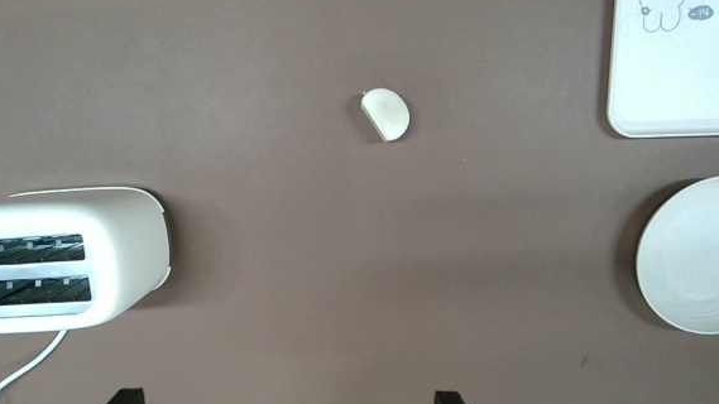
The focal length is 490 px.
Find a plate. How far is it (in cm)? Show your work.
Position in the image: (679, 245)
Endpoints: (678, 193), (678, 327)
Apparent size = 327 - 193 = 134 px
Physical size ≈ 17.1 cm
Depth = focal length · physical size / apparent size = 490 · 17.1 / 134 = 62.5 cm
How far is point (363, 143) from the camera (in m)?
0.604
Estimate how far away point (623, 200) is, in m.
0.608
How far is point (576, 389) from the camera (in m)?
0.654
